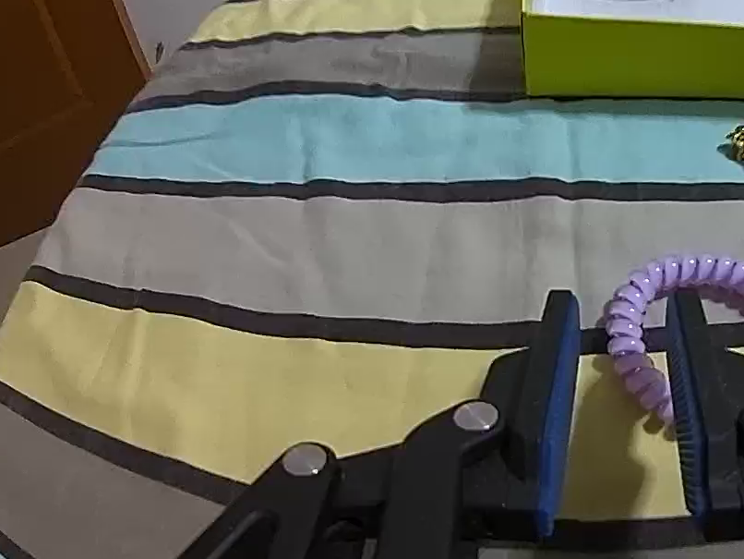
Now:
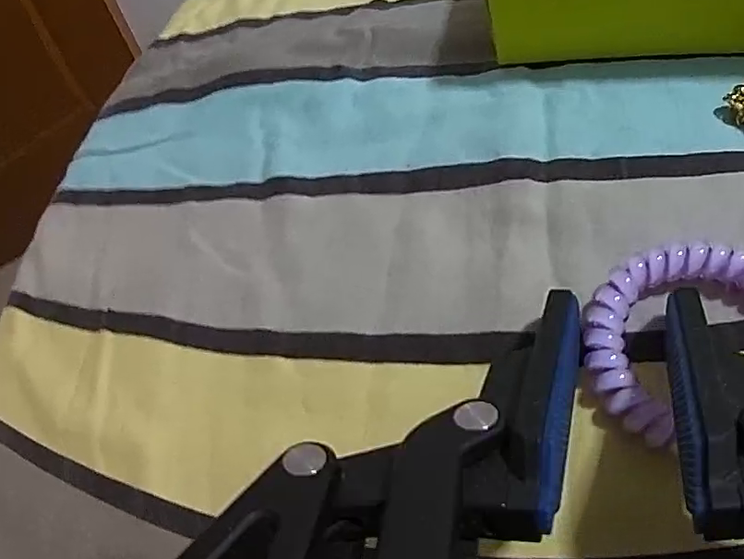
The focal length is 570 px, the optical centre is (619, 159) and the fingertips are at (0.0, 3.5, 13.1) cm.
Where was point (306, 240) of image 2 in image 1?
[346, 238]
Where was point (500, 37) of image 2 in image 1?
[531, 71]
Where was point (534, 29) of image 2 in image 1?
[560, 66]
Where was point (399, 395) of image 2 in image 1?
[436, 377]
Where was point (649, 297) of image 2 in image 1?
[662, 297]
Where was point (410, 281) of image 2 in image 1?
[447, 279]
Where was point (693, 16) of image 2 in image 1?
[701, 63]
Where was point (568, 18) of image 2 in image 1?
[593, 59]
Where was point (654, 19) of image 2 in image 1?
[668, 64]
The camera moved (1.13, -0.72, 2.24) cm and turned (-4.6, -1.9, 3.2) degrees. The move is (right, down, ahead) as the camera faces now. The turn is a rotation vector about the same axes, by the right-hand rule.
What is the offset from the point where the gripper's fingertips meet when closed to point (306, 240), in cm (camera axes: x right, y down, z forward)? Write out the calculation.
Match in image 1: (346, 238)
Lens distortion: too large to triangulate
Depth by eye ≈ 14.1 cm
Right of the camera ≈ -8.8 cm
Down from the camera ≈ 2.3 cm
From the fingertips = (right, down, depth) - fingertips = (-8.8, 2.3, 14.1) - (0.0, 3.5, 13.1) = (-8.8, -1.2, 1.0) cm
Would closing now pinch that exact spot? no
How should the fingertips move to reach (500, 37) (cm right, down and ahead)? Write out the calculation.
Match in image 1: (531, 71)
Lens distortion: small
Corrected for the turn = (531, 71) rotated by (4.6, 1.9, -3.2) degrees = (543, 29)
Parallax in x = 543 - 500 = 43 px
Pixels from centre = 543 - 619 = -76 px
Depth = (focal length · move right - pixels from centre · move ahead) / parallax = (570 · 1.13 - (-76) · 2.24) / 43 = (644.1 - (-170.24)) / 43 = 814.34 / 43 = 18.9 cm
Right of the camera ≈ -4.1 cm
Down from the camera ≈ -4.2 cm
From the fingertips = (right, down, depth) - fingertips = (-4.1, -4.2, 18.9) - (0.0, 3.5, 13.1) = (-4.1, -7.7, 5.8) cm
Would closing now pinch that exact spot? no
